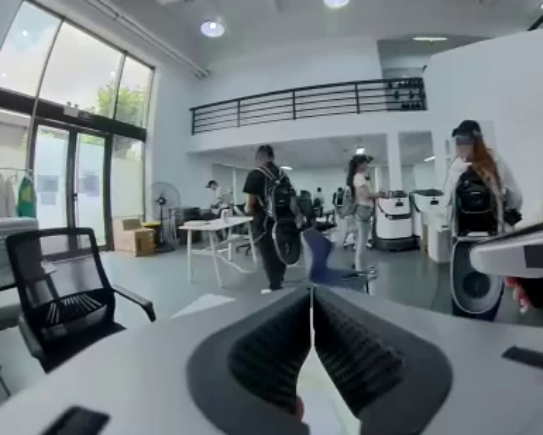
Checking pixel (124, 278) against pixel (425, 178), the one with less depth is pixel (124, 278).
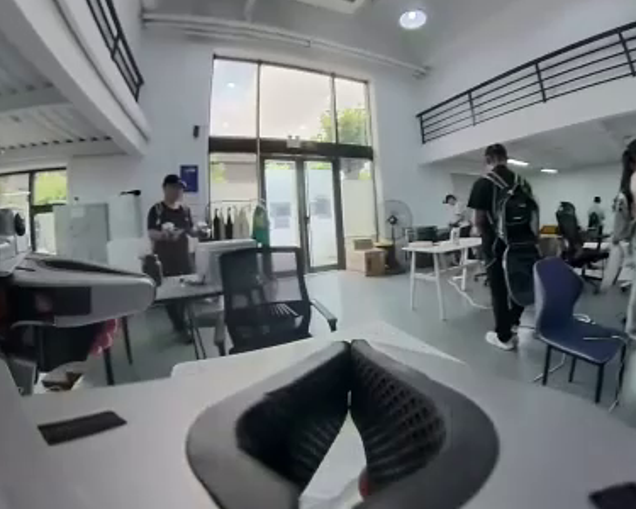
Checking pixel (428, 4) against pixel (153, 346), the one with less depth is pixel (153, 346).
